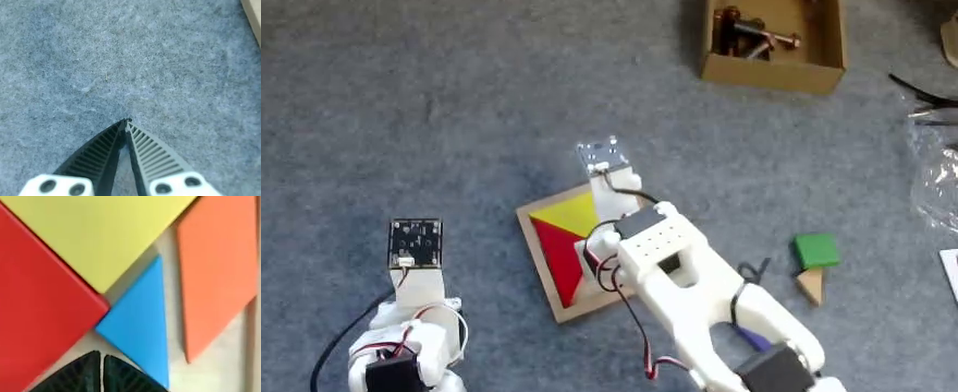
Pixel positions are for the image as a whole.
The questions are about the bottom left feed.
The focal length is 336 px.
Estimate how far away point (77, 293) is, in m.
0.115
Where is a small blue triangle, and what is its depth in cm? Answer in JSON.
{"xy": [140, 325], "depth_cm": 11.7}
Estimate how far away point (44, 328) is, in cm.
11.9
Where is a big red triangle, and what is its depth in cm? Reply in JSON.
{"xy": [20, 321], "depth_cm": 11.9}
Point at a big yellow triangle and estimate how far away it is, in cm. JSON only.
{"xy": [103, 201], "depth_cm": 10.9}
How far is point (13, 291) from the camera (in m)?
0.117
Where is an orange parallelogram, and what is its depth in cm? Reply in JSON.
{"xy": [217, 254], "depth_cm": 11.1}
